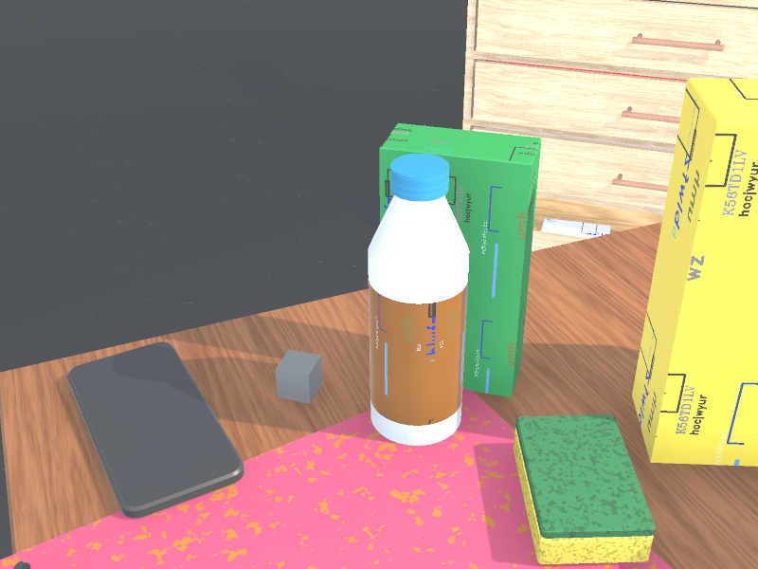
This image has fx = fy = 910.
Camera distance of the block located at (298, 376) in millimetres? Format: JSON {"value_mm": 554}
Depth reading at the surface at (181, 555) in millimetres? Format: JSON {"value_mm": 460}
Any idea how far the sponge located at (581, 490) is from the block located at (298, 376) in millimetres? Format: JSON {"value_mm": 184}
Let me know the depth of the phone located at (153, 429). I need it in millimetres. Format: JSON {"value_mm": 529}
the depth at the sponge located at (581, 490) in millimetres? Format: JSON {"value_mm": 461}
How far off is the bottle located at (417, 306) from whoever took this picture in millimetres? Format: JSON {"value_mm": 477}
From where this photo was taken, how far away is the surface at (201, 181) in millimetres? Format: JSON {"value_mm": 2446}
